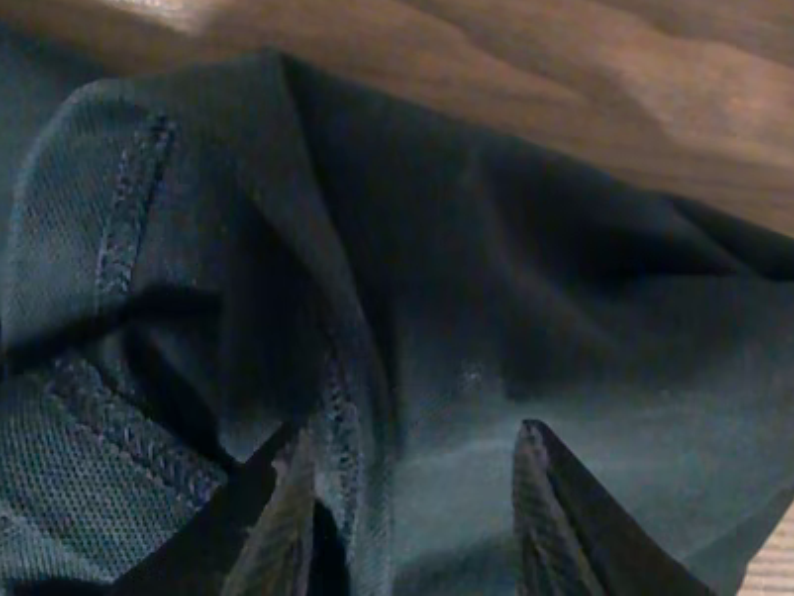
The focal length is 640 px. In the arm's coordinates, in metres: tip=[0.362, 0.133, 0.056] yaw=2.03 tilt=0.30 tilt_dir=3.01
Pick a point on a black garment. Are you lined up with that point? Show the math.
Black garment: pixel (127, 268)
Going straight down, the gripper lands at: (397, 423)
Gap right in the picture ≈ -0.046 m
Gap up in the picture ≈ 0.025 m
Picture right, in the arm's axes = (cos(yaw), sin(yaw)) = (cos(2.03), sin(2.03)) = (-0.443, 0.896)
Picture up, in the arm's axes = (-sin(yaw), cos(yaw)) = (-0.896, -0.443)
Move = gap right × picture right + gap up × picture up = -0.046 × (-0.443, 0.896) + 0.025 × (-0.896, -0.443) = (-0.002, -0.052) m
New position = tip + move = (0.362, 0.133) + (-0.002, -0.052) = (0.360, 0.081) m
Distance to move = √((-0.002)² + (-0.052)²) = 0.052 m
Lined up (within 0.02 m)? 0.052 ≥ 0.02, so no
